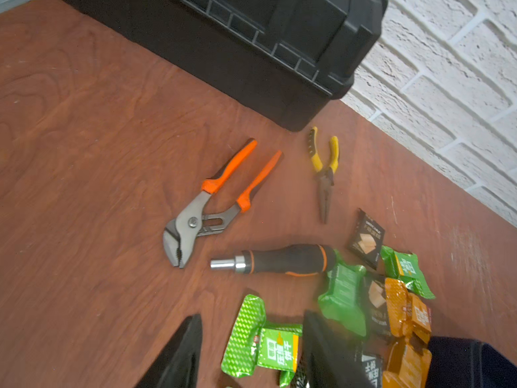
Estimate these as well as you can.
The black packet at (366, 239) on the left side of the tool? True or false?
false
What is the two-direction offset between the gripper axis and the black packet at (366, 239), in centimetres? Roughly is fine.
17 centimetres right, then 12 centimetres down
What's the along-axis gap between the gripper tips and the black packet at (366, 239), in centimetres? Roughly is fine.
about 21 centimetres
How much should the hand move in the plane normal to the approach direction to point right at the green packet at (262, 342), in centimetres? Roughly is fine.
1 centimetre to the right, 14 centimetres down
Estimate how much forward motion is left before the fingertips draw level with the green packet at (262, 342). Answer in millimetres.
about 73 millimetres
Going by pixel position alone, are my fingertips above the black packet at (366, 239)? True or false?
false
